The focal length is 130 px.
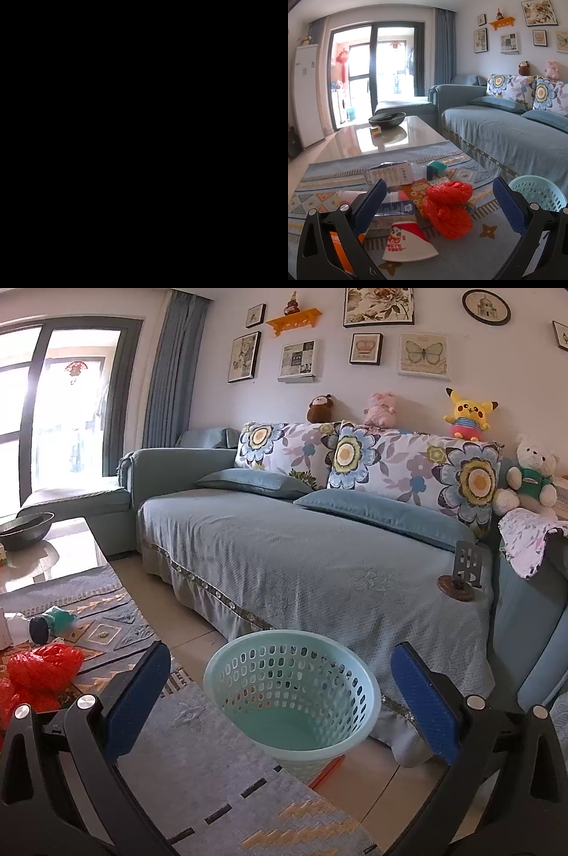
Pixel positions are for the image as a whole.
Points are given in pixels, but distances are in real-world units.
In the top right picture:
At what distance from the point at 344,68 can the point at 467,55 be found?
10.426 ft

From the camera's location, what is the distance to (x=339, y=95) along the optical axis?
2666mm

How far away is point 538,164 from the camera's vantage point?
0.465m

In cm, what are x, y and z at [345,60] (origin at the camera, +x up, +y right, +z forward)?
(219.9, -236.9, 268.0)

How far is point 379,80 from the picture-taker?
2362mm

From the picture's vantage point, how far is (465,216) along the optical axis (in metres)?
0.209

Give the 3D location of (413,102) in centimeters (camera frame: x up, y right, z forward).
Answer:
(47.7, -19.1, 165.1)

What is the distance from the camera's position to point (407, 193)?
287mm

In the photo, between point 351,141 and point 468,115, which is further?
point 468,115

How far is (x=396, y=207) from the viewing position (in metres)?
0.221

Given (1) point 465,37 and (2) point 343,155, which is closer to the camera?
(2) point 343,155

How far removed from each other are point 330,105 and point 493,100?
2742mm

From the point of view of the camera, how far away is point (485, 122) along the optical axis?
2.755 ft

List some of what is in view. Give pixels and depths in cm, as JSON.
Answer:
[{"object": "crumpled red plastic bag", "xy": [451, 207], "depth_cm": 23.0}]

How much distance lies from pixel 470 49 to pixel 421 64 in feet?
3.304

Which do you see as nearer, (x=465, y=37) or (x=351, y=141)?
(x=351, y=141)

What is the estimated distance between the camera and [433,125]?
1625 millimetres

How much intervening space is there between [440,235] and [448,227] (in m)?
0.039
